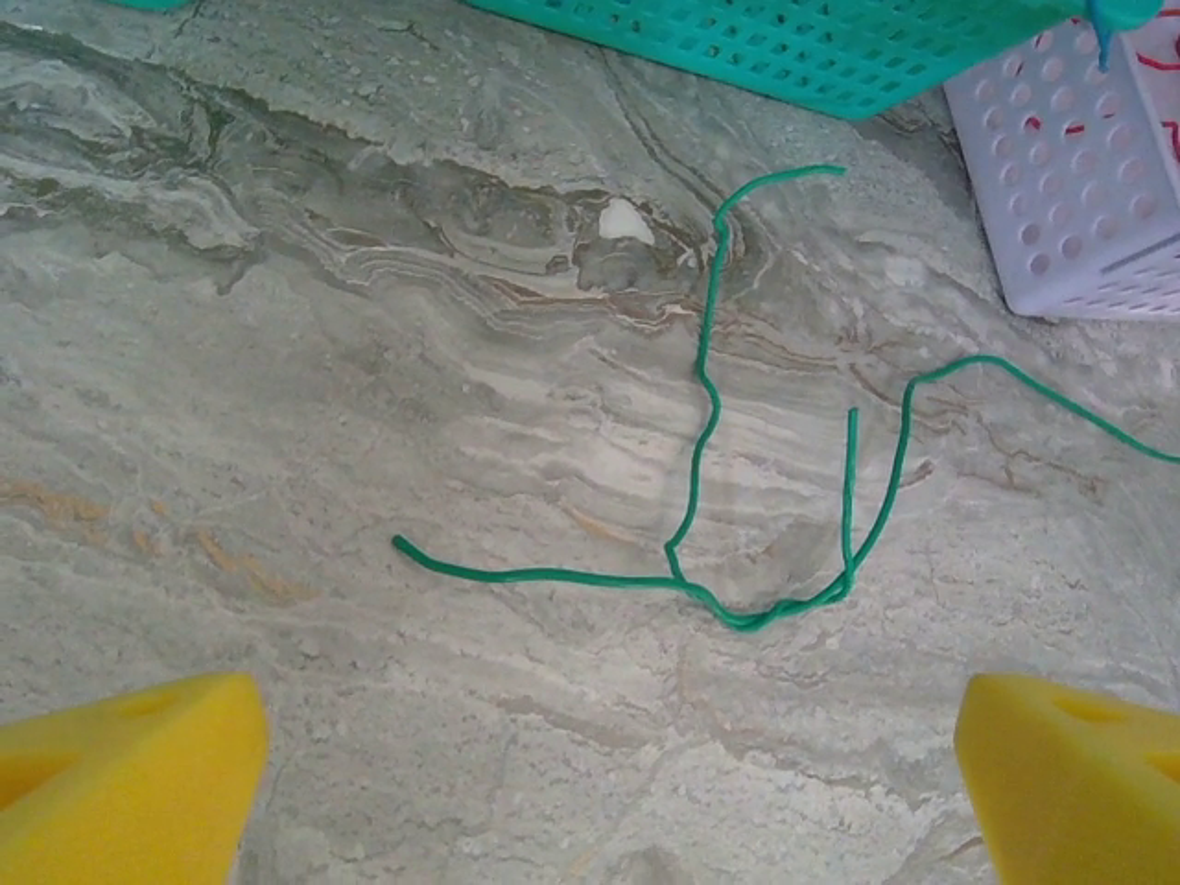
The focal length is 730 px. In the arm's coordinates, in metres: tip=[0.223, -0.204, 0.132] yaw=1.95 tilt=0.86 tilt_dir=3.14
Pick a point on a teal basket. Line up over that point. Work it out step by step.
Teal basket: pixel (830, 47)
Spot straight below the gripper: (437, 703)
Gap right in the image ≈ 0.115 m
Gap up in the image ≈ 0.227 m
Image right, in the arm's axes = (cos(yaw), sin(yaw)) = (cos(1.95), sin(1.95)) = (-0.370, 0.929)
Image up, in the arm's axes = (-sin(yaw), cos(yaw)) = (-0.929, -0.370)
Move = gap right × image right + gap up × image up = 0.115 × (-0.370, 0.929) + 0.227 × (-0.929, -0.370) = (-0.253, 0.023) m
New position = tip + move = (0.223, -0.204) + (-0.253, 0.023) = (-0.030, -0.181) m
Length of the move = √((-0.253)² + 0.023²) = 0.254 m
Already lined up (within 0.02 m)? 0.254 ≥ 0.02, so no
